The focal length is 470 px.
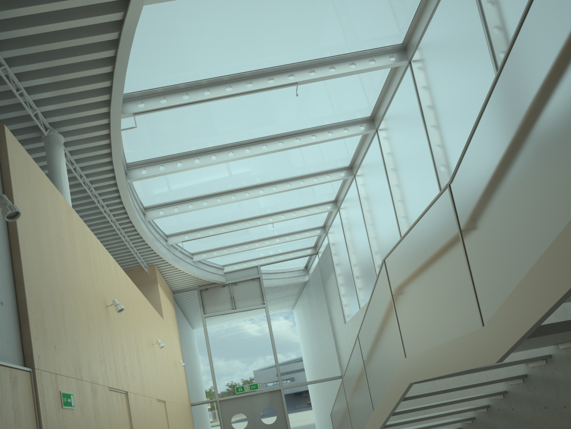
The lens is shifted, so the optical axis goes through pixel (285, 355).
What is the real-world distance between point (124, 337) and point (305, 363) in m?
8.38

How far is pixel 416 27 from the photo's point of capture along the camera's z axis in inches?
252

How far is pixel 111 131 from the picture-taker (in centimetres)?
610

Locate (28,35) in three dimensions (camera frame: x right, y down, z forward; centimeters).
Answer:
(-249, -310, 458)

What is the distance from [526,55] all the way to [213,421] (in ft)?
42.3

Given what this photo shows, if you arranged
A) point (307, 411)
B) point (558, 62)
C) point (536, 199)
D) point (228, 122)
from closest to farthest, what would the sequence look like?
point (558, 62)
point (536, 199)
point (228, 122)
point (307, 411)

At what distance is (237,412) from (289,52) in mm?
10048

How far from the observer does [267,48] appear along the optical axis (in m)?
6.13

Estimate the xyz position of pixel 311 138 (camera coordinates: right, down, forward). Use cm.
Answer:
(46, -385, 836)

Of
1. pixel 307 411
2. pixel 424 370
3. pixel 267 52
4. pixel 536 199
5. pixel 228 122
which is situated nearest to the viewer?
pixel 536 199

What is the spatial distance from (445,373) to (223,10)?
15.7 feet

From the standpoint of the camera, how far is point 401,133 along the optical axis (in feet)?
24.6

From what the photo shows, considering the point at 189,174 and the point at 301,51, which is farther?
the point at 189,174

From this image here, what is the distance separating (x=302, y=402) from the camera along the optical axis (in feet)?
47.8

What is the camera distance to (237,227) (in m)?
11.6

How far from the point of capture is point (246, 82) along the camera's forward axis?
655 centimetres

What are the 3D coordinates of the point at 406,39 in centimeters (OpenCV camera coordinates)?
(169, -443, 664)

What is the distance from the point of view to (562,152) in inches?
84.8

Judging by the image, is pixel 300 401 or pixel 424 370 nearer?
pixel 424 370

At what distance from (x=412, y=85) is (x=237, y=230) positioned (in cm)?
573

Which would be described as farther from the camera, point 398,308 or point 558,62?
point 398,308

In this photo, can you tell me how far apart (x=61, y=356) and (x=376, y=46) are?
19.4 ft

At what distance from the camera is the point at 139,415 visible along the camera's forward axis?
7009 mm
